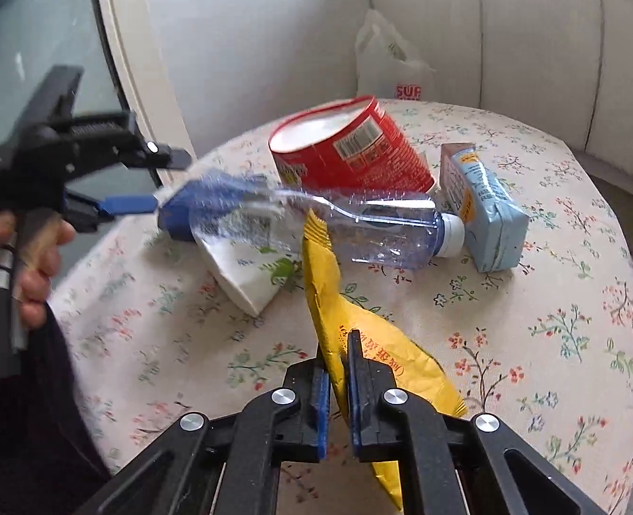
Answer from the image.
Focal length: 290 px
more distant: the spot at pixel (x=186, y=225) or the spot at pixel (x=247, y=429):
The spot at pixel (x=186, y=225)
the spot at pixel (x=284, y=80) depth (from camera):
68.5 centimetres
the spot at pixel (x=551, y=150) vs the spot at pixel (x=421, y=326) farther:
The spot at pixel (x=551, y=150)
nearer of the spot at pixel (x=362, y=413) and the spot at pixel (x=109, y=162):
The spot at pixel (x=362, y=413)
